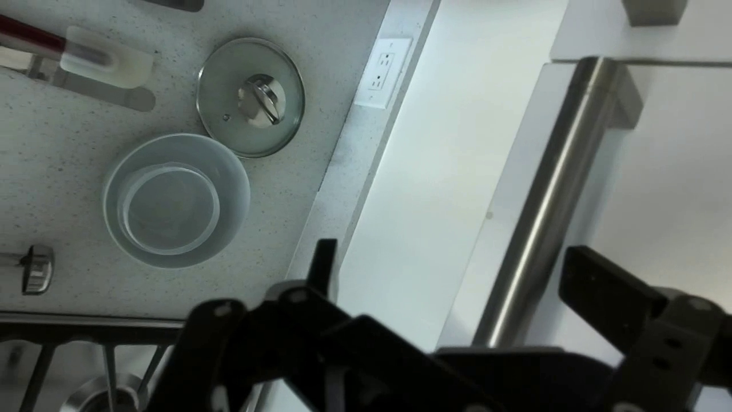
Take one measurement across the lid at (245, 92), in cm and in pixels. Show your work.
True size ≈ 17.0 cm
Endpoints: (204, 63), (297, 129)
Size in the image = √((297 - 204)² + (129 - 63)²) = 114 px
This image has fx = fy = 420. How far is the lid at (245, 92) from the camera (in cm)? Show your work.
Distance from the camera = focal length · true size / size in the image = 420 · 17.0 / 114 = 62.6 cm
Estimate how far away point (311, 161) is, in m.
0.74
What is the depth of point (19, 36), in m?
0.43
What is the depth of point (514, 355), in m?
0.09
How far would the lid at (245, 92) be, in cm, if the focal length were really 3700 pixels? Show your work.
Distance from the camera = focal length · true size / size in the image = 3700 · 17.0 / 114 = 551.8 cm
